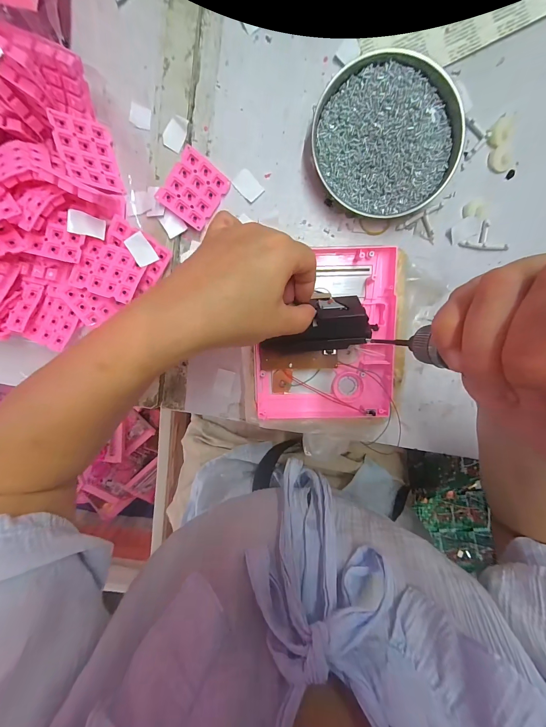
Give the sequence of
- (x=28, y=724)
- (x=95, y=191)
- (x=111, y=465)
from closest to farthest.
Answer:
(x=28, y=724) → (x=95, y=191) → (x=111, y=465)

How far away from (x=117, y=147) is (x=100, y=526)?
0.959 meters

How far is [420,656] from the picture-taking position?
0.607 feet

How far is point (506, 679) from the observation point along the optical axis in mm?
158

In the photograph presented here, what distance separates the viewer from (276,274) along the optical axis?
185 millimetres

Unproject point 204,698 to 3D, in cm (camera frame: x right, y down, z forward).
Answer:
(-3.5, 17.4, 15.2)

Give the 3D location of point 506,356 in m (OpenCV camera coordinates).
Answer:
(0.079, -0.002, 0.099)

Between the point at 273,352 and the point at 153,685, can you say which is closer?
the point at 153,685

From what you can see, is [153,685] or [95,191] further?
[95,191]

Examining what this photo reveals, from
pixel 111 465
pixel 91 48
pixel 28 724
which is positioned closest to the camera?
pixel 28 724

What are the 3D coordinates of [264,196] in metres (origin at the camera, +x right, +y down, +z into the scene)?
(-0.009, -0.172, 0.300)

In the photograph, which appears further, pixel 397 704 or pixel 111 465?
pixel 111 465

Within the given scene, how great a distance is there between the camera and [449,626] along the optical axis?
197 millimetres

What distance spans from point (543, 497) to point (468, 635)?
0.143m

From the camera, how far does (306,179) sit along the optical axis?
0.298 meters

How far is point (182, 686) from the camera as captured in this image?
157mm

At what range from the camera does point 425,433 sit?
1.113 ft

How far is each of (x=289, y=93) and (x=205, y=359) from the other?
0.279 m

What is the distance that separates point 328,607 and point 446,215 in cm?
36.0

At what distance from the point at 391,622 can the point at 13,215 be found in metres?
0.427

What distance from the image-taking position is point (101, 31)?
27.6 cm

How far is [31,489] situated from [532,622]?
369mm

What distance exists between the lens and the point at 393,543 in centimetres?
25.6
